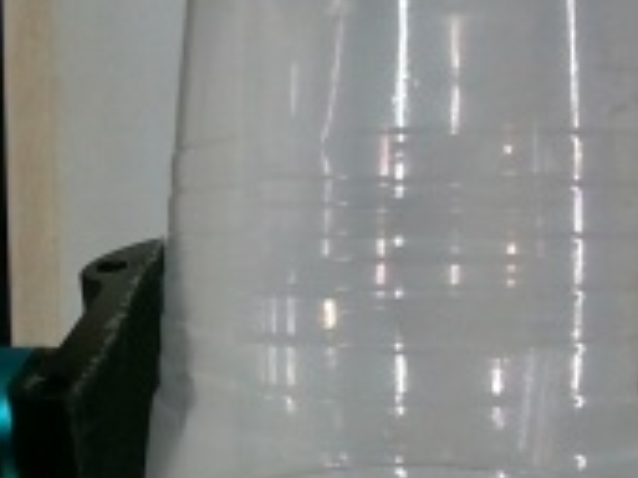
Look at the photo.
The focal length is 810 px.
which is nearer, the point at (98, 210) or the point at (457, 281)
the point at (457, 281)

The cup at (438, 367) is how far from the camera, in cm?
approx. 8.3 cm

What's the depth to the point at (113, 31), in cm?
approx. 21.0 cm

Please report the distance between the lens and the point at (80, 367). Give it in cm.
approx. 7.5 cm

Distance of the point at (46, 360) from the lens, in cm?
approx. 7.8 cm

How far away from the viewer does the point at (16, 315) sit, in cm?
approx. 20.2 cm

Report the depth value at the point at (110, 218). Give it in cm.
approx. 20.4 cm

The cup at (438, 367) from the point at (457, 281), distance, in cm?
approx. 0.9 cm

